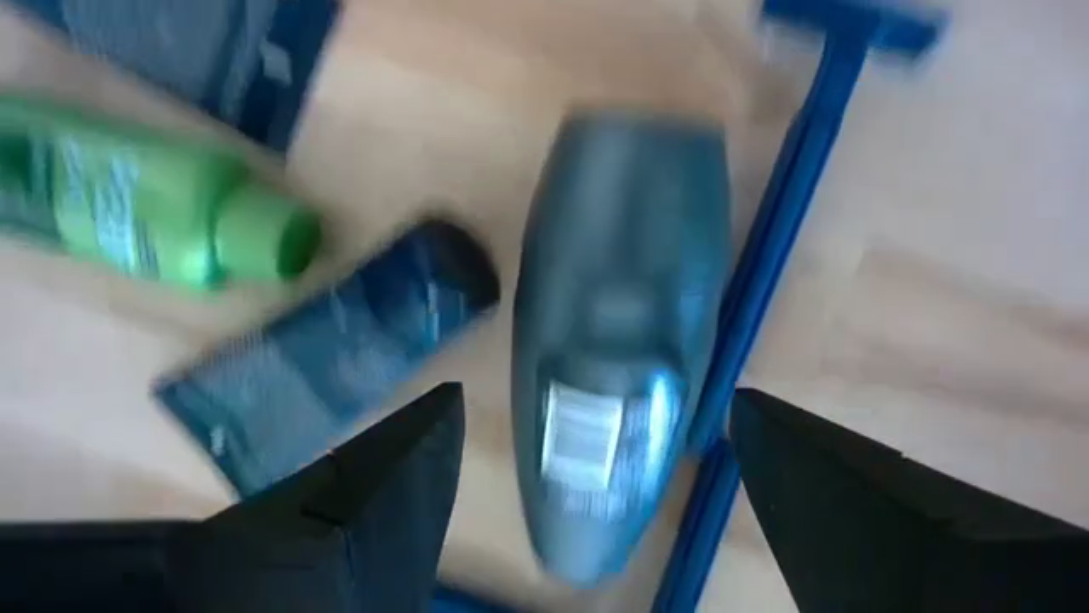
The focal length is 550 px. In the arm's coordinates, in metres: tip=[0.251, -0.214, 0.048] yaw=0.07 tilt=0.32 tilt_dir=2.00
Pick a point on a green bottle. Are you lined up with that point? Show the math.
Green bottle: at (138, 196)
Where the gripper would land: (600, 403)
Gap right in the picture: about -0.103 m
Gap up in the picture: about 0.045 m
Picture right, in the arm's axes = (cos(yaw), sin(yaw)) = (cos(0.07), sin(0.07)) = (0.998, 0.070)
Picture up, in the arm's axes = (-sin(yaw), cos(yaw)) = (-0.070, 0.998)
Move = gap right * picture right + gap up * picture up = -0.103 * (0.998, 0.070) + 0.045 * (-0.070, 0.998) = (-0.106, 0.038) m
Goal = tip + move = (0.251, -0.214) + (-0.106, 0.038) = (0.145, -0.176) m
Distance to move = sqrt((-0.106)^2 + 0.038^2) = 0.113 m
Lined up (within 0.02 m)? 0.113 >= 0.02, so no
